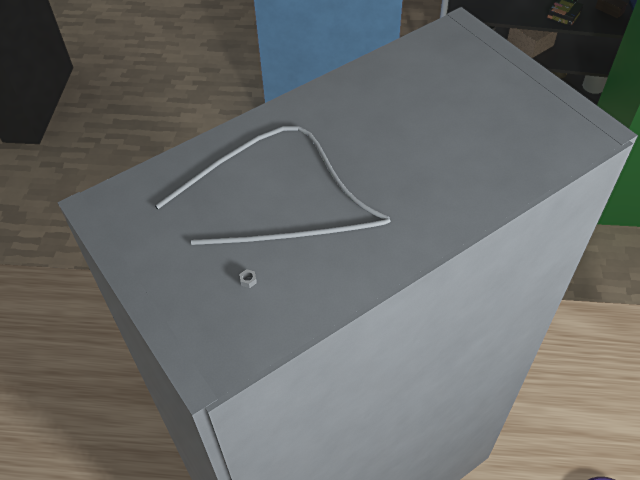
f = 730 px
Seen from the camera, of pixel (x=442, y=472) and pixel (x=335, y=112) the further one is pixel (x=442, y=472).
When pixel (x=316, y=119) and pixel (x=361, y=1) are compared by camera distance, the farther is pixel (x=361, y=1).
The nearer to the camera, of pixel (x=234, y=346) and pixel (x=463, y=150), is pixel (x=234, y=346).
